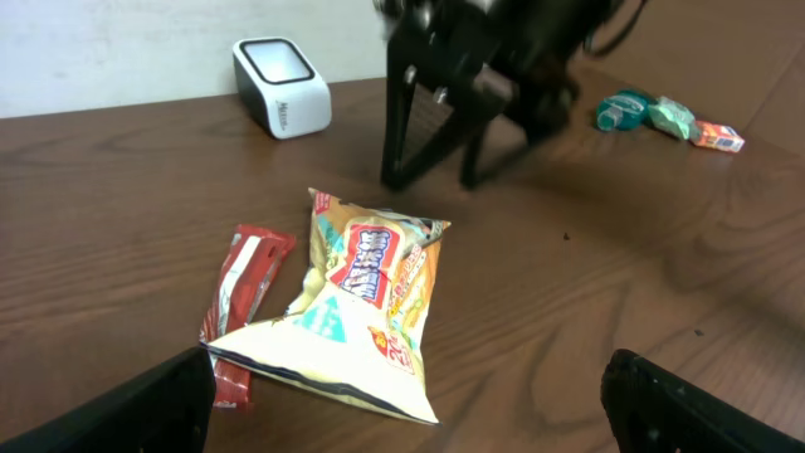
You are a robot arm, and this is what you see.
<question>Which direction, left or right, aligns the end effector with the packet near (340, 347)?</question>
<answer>Left</answer>
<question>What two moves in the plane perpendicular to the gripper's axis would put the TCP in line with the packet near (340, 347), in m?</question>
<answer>Left: 0.036 m / down: 0.091 m</answer>
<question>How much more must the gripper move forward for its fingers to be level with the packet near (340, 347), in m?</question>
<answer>~0.107 m</answer>
